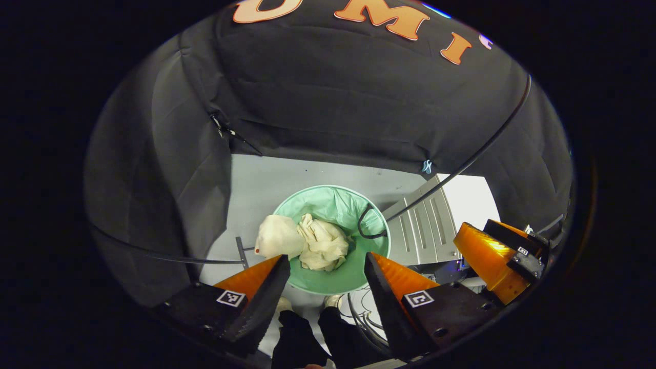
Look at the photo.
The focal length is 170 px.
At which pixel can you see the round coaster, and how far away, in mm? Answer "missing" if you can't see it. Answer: missing
Where in the image do you see the round green laundry hamper, and how far from the camera (in mm)? Answer "missing" if you can't see it. Answer: [333, 202], 623 mm
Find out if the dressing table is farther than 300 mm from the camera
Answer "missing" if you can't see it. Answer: missing
